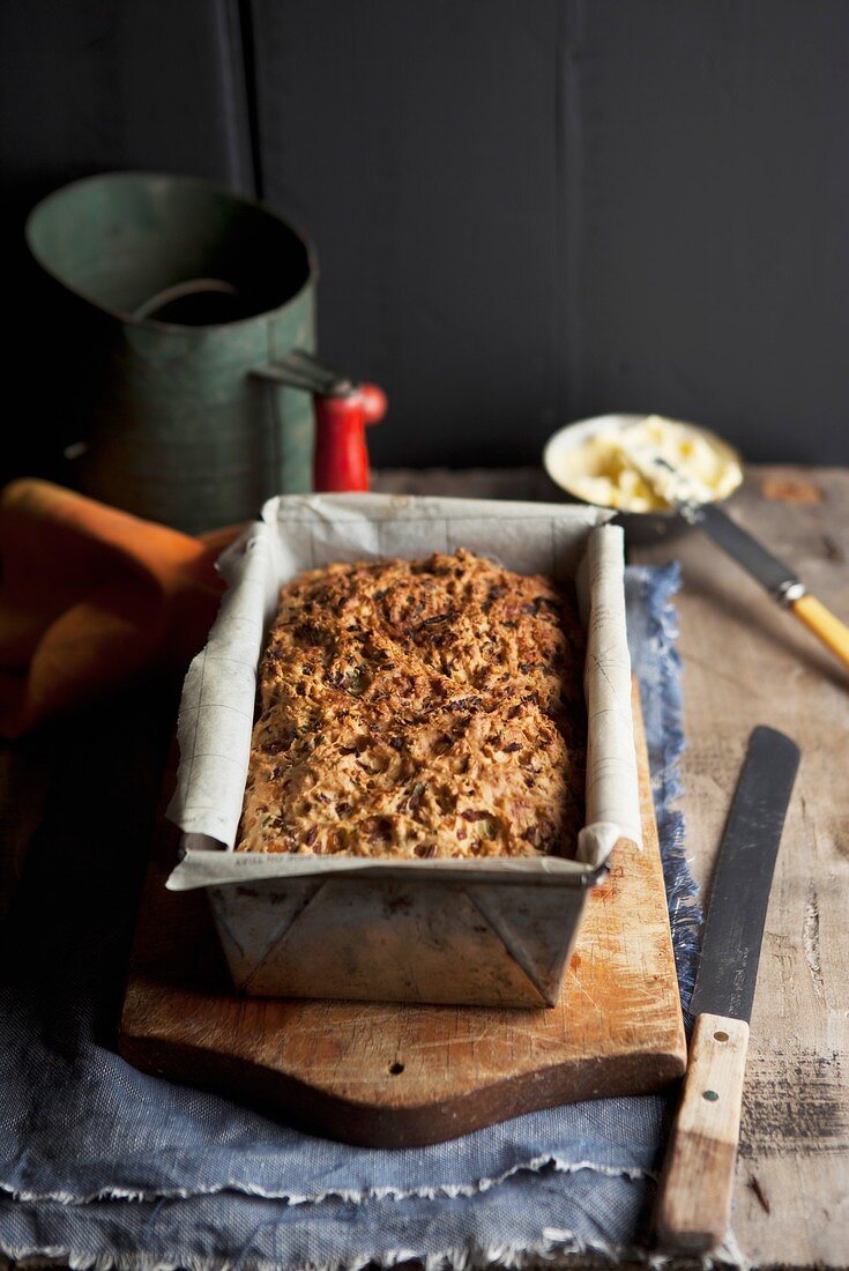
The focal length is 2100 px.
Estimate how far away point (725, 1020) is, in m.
0.70
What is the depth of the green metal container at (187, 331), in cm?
89.7
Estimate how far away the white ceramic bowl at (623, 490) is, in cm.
92.9
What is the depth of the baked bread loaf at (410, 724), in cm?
70.5
